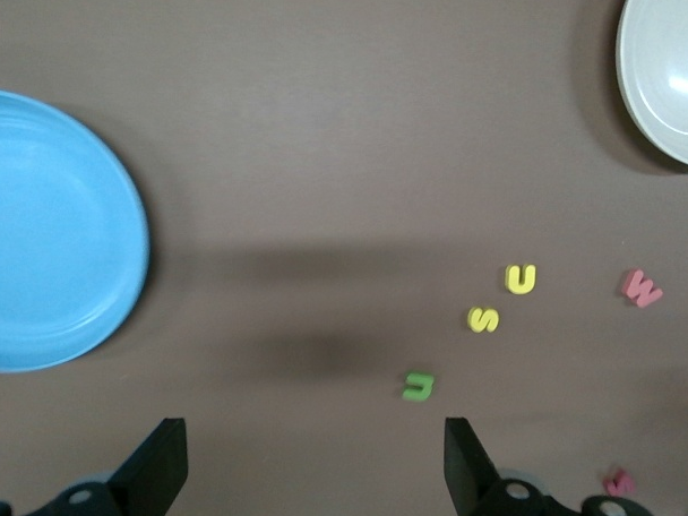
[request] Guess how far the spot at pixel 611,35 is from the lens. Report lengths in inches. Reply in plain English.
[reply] 13.8 inches, roughly.
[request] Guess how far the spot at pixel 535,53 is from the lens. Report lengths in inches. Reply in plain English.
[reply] 13.6 inches, roughly.
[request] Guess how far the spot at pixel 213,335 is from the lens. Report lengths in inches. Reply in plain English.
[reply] 14.1 inches, roughly.
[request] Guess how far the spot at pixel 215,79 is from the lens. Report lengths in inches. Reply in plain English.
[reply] 12.8 inches, roughly.
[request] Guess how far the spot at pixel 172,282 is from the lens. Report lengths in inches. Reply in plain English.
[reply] 13.6 inches, roughly.
